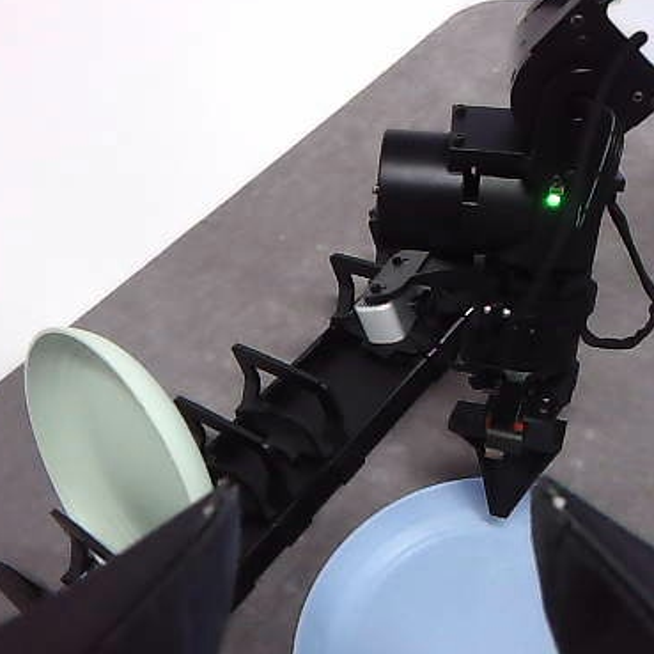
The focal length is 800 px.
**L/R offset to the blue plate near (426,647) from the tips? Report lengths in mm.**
right 23

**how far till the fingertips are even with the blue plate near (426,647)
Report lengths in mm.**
256

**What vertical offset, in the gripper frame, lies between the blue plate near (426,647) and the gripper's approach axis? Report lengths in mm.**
down 251

